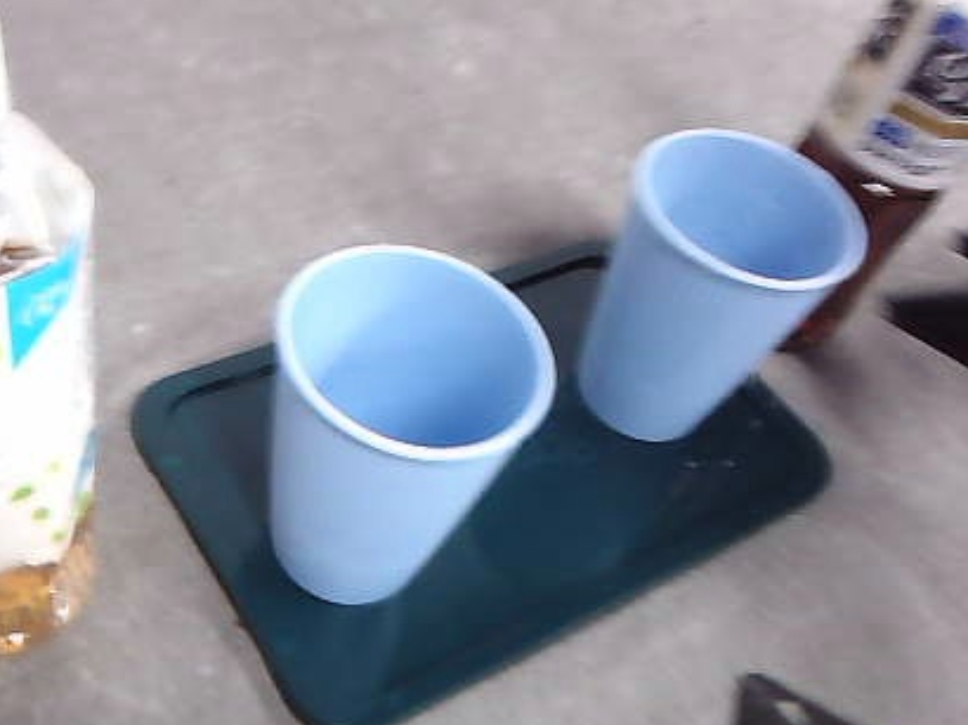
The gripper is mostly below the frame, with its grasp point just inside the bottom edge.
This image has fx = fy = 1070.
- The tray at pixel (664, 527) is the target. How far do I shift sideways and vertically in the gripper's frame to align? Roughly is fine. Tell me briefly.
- Shift 13cm right and 11cm down.
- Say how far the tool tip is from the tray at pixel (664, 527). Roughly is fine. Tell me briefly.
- The gap is 34cm.
